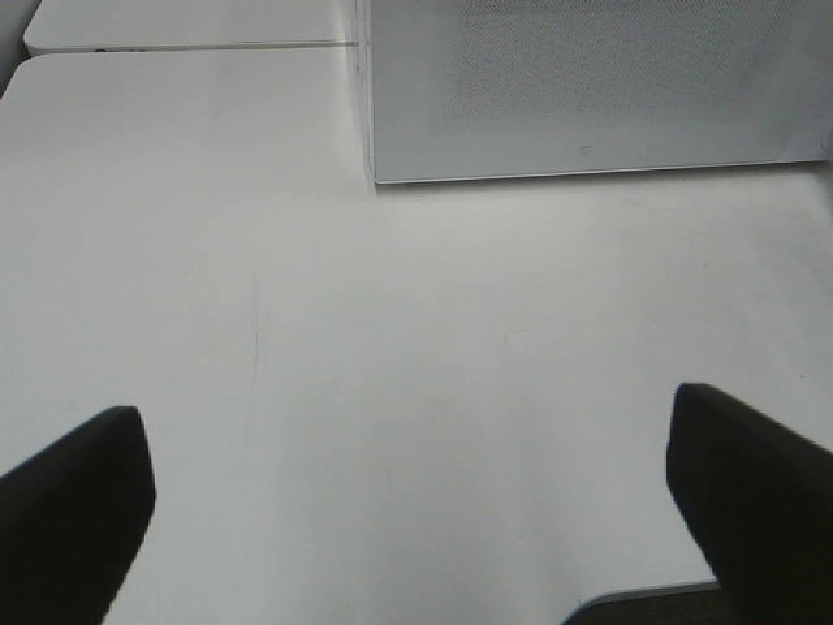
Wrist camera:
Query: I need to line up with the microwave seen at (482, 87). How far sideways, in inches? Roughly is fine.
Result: Roughly 2 in to the right for the microwave seen at (482, 87).
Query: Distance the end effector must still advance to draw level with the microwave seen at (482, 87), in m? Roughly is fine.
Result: About 0.38 m along the axis.
